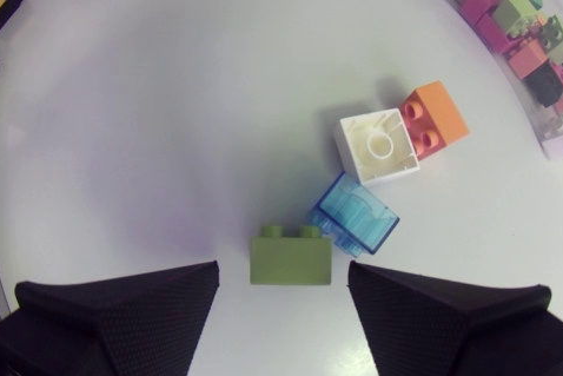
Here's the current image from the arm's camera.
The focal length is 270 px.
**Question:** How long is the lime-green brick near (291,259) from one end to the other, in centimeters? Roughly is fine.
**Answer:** My estimate is 3 centimeters.

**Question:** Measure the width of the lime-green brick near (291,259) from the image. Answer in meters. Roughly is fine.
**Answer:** I'd say 0.02 meters.

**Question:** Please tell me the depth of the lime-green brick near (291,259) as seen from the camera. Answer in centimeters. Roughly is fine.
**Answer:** The lime-green brick near (291,259) sits about 10 centimeters away.

